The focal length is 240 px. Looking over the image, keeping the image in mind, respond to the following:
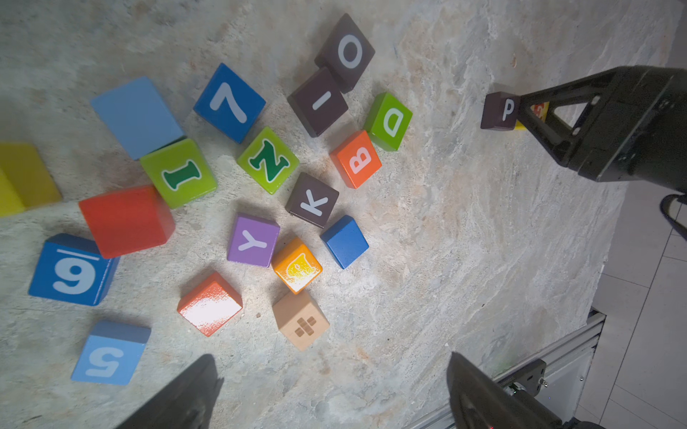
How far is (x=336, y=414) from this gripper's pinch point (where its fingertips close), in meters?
0.215

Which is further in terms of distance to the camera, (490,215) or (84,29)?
(490,215)

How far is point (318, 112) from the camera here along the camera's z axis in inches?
6.17

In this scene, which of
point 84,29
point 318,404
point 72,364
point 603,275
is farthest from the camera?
point 603,275

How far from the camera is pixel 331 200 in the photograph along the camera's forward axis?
176 millimetres

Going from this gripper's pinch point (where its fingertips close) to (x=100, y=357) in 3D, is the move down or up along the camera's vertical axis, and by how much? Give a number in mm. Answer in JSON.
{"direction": "down", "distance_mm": 23}

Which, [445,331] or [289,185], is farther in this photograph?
[445,331]

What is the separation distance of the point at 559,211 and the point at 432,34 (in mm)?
302

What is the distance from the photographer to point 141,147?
126 mm

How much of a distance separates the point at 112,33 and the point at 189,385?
6.34 inches

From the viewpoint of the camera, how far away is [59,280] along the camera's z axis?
0.415 feet

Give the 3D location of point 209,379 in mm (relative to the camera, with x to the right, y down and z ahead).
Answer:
(-44, 51, 86)

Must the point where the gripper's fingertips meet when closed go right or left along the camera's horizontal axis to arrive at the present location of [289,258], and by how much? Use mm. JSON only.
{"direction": "left", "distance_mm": 31}

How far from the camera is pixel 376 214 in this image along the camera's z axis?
0.701ft

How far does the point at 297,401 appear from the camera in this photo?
0.761 ft

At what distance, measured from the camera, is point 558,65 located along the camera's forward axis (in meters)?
0.258

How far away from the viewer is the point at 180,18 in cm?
13.0

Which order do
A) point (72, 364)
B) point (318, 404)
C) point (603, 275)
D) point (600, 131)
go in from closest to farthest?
1. point (72, 364)
2. point (600, 131)
3. point (318, 404)
4. point (603, 275)

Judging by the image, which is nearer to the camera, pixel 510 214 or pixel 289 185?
pixel 289 185

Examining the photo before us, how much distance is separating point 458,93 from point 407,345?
0.250 meters

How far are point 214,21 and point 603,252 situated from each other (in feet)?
2.096

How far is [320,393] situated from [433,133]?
25.9 centimetres

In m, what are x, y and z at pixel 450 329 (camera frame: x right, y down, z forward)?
(0.148, 0.123, 0.303)

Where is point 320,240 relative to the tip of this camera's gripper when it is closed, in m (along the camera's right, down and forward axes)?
(-0.010, -0.039, 0.103)

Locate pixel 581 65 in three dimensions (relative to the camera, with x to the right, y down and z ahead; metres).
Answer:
(0.282, -0.170, 0.273)

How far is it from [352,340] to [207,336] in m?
0.135

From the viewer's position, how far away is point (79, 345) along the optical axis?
15.0 cm
